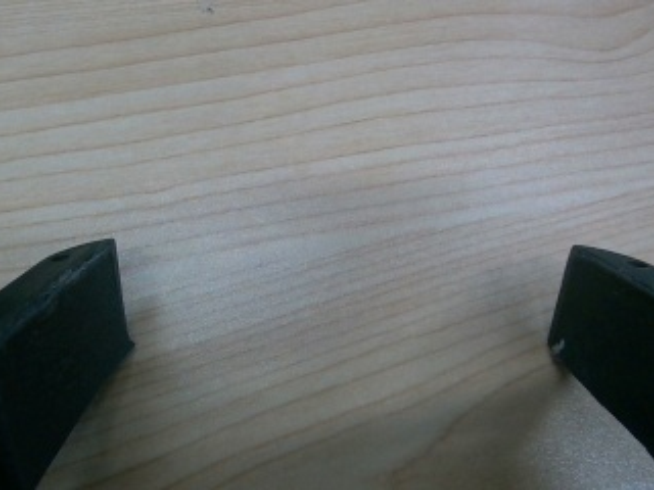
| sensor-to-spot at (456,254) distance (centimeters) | 12.1 |
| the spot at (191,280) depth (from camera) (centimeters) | 11.1 |
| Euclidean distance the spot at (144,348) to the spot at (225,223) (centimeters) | 3.8 |
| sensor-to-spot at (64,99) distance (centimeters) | 12.9 |
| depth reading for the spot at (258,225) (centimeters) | 11.8 |
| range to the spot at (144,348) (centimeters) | 10.3 |
